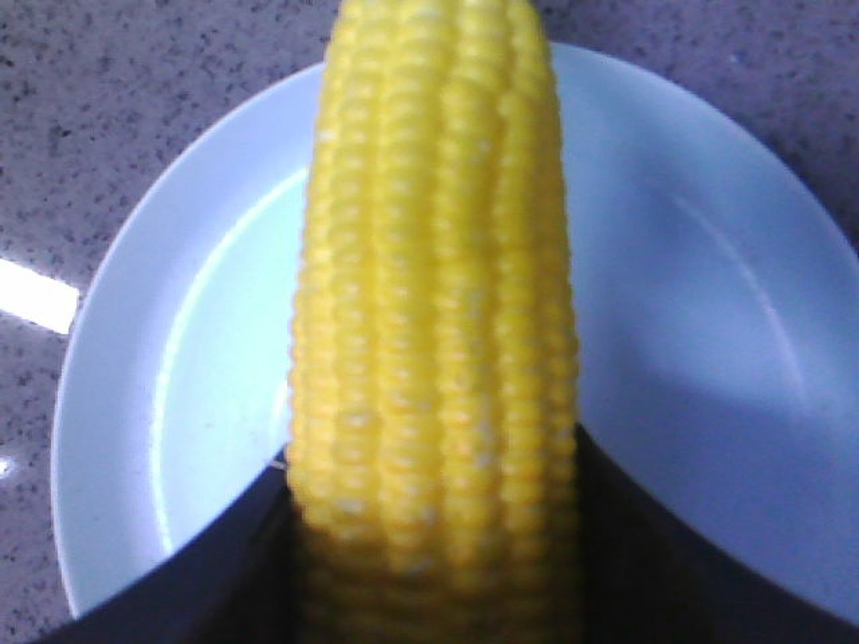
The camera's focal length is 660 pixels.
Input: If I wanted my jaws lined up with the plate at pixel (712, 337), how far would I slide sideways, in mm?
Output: right: 58 mm
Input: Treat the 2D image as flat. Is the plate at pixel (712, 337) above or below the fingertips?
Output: above
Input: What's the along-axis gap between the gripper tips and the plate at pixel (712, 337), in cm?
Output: 3.4 cm
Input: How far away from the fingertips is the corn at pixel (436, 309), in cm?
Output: 4.1 cm
